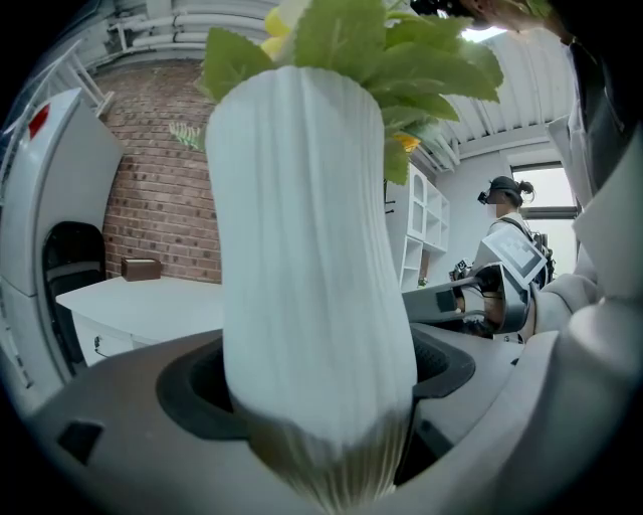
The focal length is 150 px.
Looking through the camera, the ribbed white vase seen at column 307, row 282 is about 2.1 inches away.
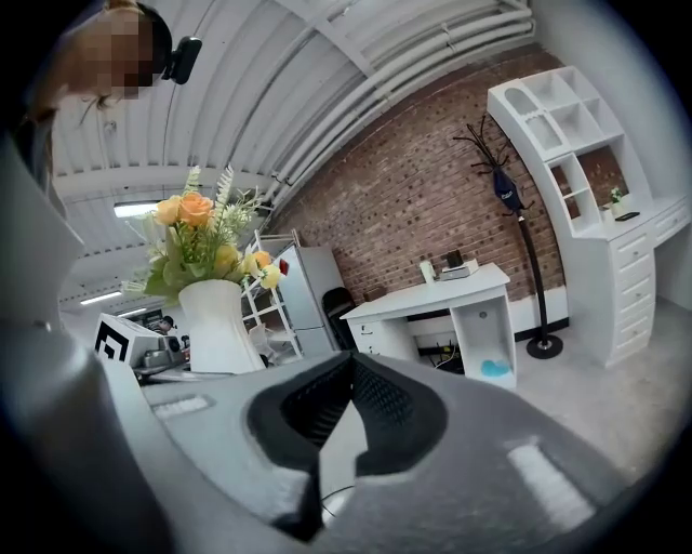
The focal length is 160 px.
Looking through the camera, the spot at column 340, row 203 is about 75.1 inches away.
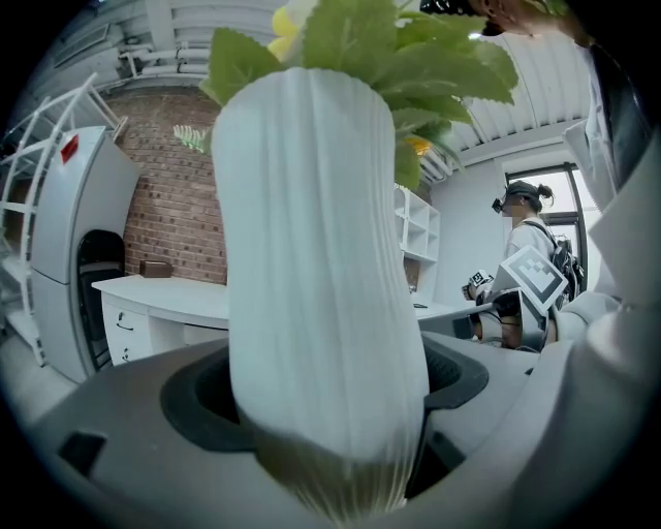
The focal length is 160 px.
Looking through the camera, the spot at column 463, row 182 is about 63.4 inches away.
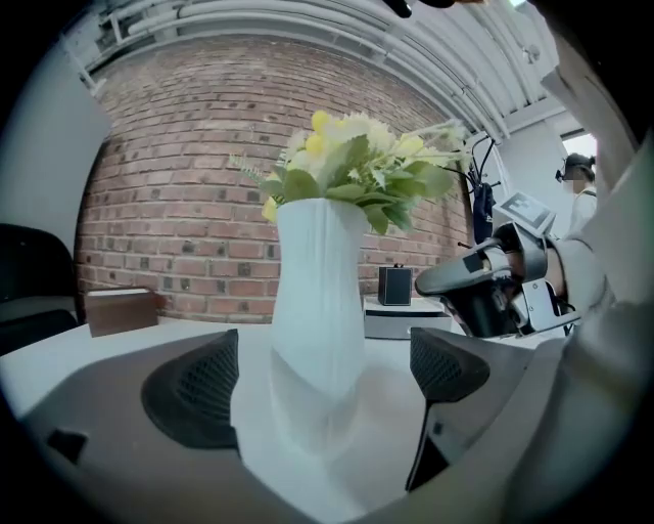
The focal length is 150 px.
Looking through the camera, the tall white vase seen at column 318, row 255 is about 4.0 inches away.
